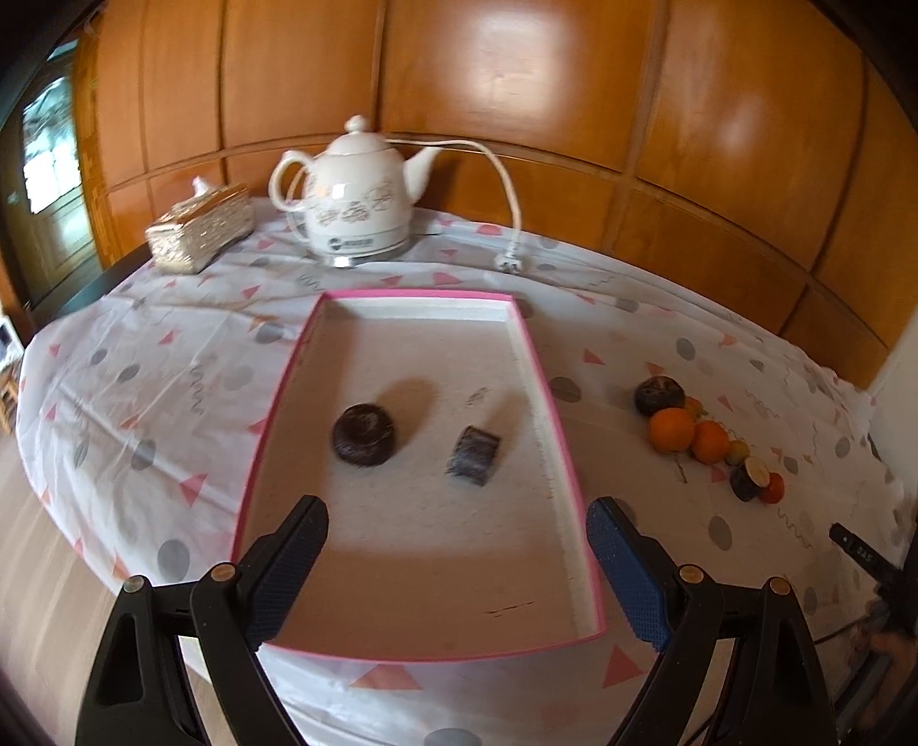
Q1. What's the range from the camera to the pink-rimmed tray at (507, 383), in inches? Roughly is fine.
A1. 11 inches

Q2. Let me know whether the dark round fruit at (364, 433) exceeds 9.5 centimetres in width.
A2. No

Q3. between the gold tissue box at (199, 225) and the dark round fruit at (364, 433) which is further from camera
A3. The gold tissue box

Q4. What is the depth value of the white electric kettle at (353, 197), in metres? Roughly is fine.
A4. 0.36 metres

